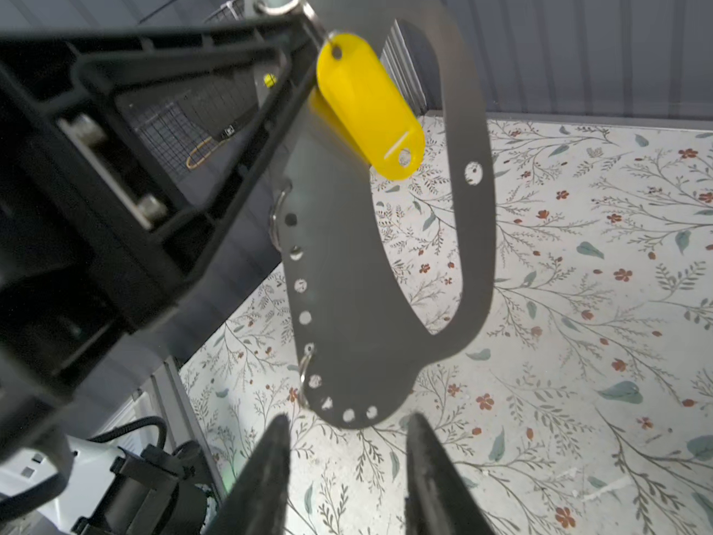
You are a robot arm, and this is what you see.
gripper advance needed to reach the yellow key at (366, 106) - 0.066 m.
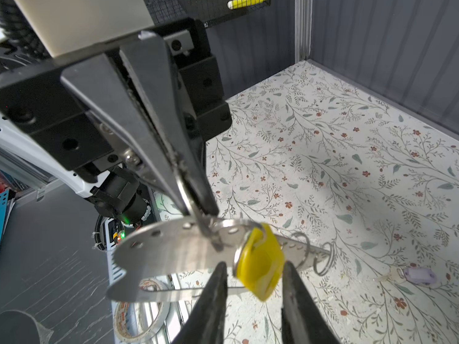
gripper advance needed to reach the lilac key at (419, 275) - 0.172 m.
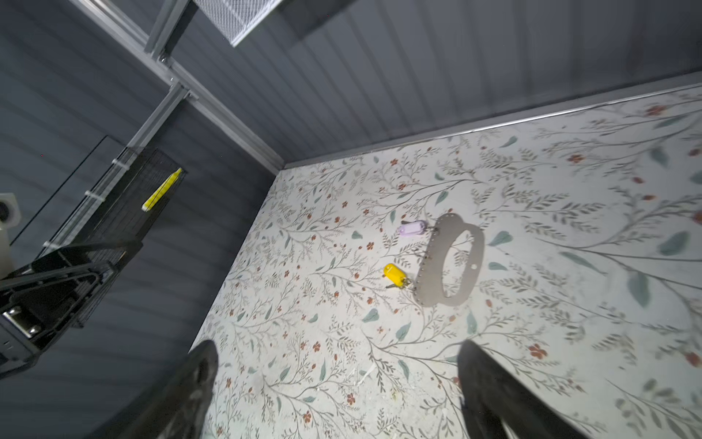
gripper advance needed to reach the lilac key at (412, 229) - 0.326 m.
